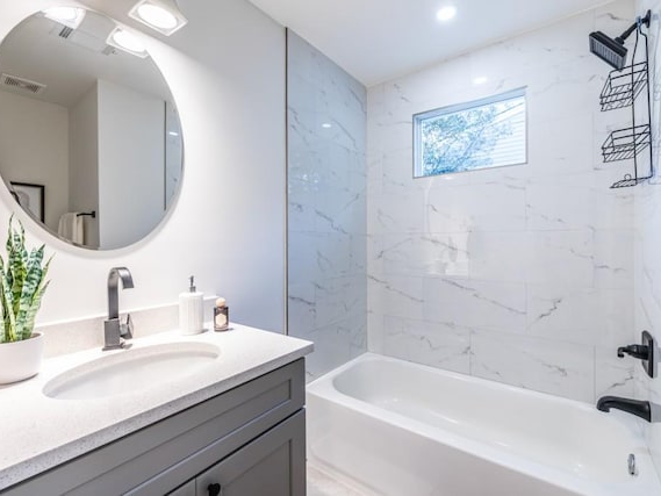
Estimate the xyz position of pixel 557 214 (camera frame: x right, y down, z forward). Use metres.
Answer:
(1.38, -0.20, 1.93)

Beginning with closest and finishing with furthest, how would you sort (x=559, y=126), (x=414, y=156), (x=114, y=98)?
(x=114, y=98) → (x=559, y=126) → (x=414, y=156)

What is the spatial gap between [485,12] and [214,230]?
76.3 inches

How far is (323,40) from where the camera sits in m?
2.10

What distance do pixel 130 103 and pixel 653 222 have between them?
88.7 inches

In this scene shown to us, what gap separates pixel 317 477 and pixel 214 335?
1.18m

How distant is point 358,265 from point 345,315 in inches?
16.6

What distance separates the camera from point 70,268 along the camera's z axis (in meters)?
1.14

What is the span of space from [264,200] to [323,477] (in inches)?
64.0

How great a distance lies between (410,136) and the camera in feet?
8.22

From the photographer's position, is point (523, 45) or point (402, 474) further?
point (523, 45)

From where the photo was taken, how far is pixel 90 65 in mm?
1214

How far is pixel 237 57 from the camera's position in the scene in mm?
1688

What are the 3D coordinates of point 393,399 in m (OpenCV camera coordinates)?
(0.49, 1.16, 2.48)

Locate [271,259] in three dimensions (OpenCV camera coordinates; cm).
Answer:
(-34, 7, 188)

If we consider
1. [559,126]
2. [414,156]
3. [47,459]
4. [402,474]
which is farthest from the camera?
[414,156]

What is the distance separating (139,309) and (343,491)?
1435 mm

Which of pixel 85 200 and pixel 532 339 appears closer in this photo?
pixel 85 200

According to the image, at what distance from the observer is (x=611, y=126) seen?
1761 millimetres

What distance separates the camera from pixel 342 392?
227cm

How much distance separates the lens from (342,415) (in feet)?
6.01

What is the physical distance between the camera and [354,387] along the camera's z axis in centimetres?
241

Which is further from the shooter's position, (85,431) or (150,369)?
(150,369)
